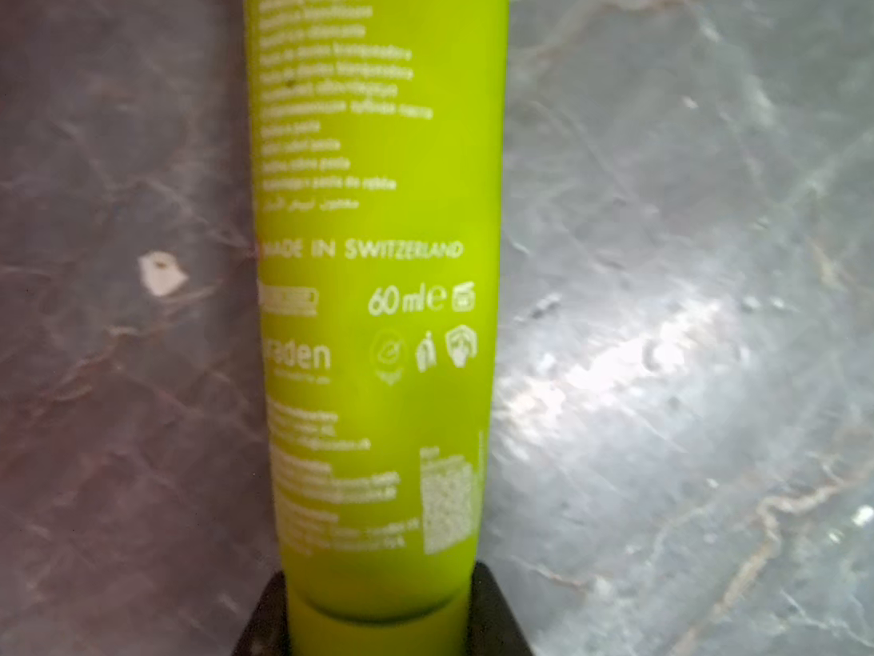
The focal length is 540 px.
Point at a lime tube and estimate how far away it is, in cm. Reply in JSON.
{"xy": [374, 228], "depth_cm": 6.9}
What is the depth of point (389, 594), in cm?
7.3
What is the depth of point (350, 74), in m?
0.067
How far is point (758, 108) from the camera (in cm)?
9.0
